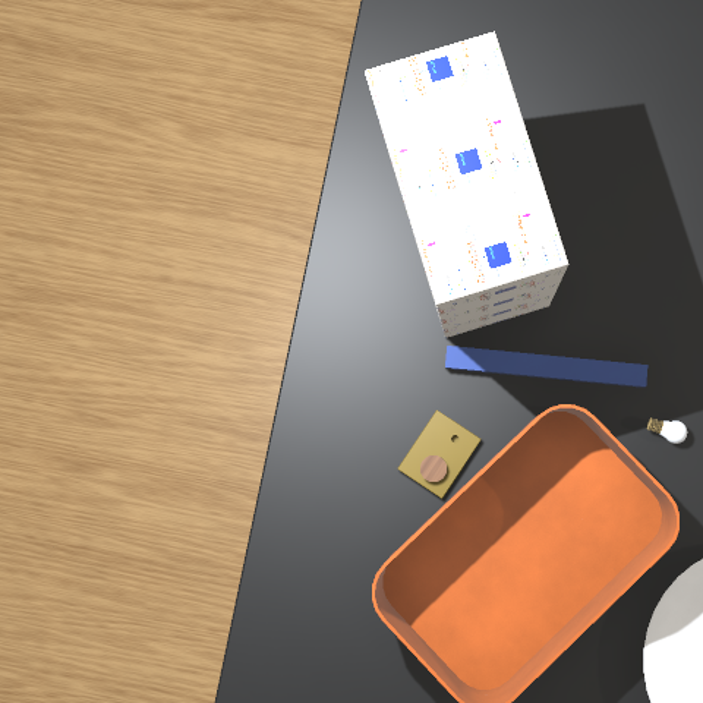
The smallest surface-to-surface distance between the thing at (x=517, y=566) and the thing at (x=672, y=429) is 3.2 cm.
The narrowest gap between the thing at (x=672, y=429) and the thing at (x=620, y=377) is 2.7 cm.
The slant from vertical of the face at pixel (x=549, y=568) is 90 deg.
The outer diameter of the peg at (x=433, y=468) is 2.4 cm.
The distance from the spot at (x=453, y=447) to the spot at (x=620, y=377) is 16.0 cm.
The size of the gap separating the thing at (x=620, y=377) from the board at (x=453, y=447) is 3.8 cm.
